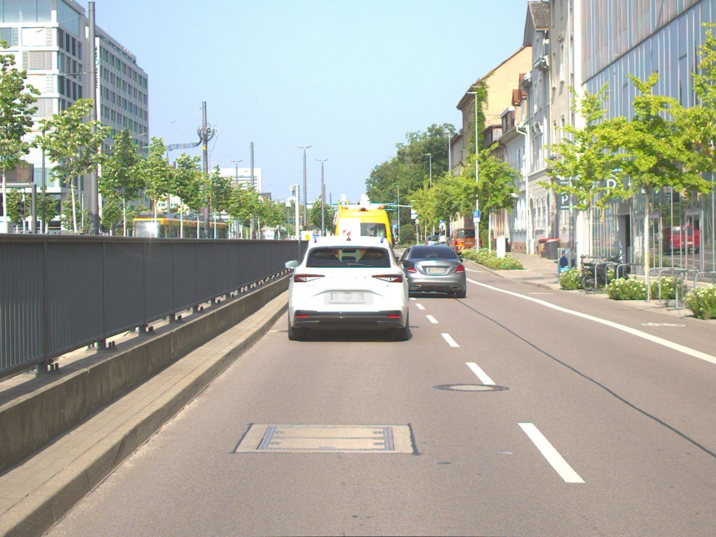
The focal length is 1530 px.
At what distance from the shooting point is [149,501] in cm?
877

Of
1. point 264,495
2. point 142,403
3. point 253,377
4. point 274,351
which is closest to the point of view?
point 264,495

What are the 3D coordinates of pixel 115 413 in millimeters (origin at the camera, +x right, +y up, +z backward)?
(-1867, -1108, -11810)

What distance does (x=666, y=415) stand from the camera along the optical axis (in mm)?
13424

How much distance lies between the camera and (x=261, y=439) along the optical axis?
11.5 m

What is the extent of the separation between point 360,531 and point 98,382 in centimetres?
426

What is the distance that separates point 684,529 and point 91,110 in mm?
43742

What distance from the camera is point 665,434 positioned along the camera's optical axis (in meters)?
12.0

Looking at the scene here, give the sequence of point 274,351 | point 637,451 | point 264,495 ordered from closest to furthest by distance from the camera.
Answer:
point 264,495 < point 637,451 < point 274,351

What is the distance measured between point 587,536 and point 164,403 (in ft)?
17.9

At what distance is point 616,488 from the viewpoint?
9.38 meters

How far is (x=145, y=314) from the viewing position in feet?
50.3

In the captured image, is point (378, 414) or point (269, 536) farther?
point (378, 414)

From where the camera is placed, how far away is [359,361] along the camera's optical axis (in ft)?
61.2

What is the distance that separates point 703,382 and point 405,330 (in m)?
9.11

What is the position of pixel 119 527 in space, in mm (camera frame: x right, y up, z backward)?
(-1253, -1348, -8059)

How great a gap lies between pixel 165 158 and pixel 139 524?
207ft

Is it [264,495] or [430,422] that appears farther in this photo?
[430,422]

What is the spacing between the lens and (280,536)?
25.6 ft

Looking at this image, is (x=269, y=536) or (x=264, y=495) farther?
(x=264, y=495)

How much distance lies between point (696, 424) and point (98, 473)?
18.2 feet

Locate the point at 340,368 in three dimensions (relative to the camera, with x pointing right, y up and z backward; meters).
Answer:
(-0.20, -1.15, -17.64)

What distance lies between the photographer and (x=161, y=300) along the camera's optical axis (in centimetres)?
1642
